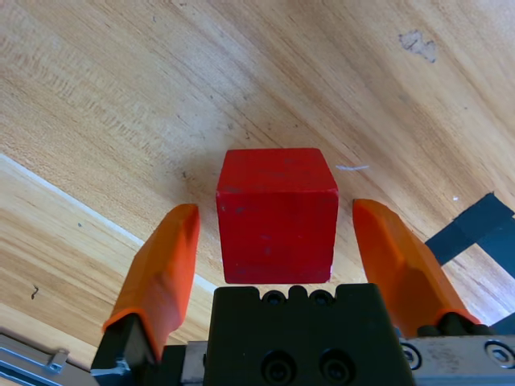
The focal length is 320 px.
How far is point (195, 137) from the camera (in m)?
0.135
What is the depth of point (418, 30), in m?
0.115
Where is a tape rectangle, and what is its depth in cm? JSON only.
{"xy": [483, 226], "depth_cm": 15.5}
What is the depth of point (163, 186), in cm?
14.6
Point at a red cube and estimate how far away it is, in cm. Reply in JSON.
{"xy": [275, 215], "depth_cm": 10.4}
